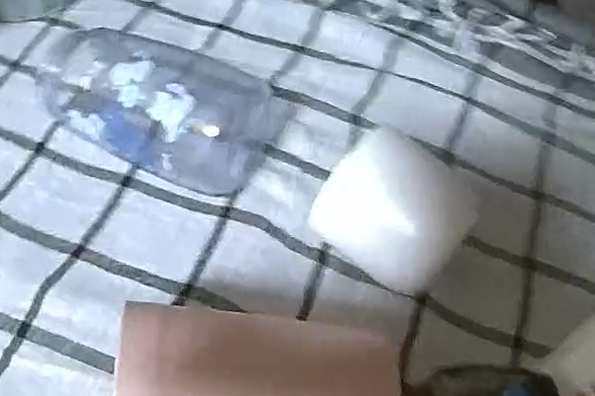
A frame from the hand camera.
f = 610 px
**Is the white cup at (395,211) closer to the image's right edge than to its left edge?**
Yes

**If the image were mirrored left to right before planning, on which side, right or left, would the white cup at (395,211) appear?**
Left

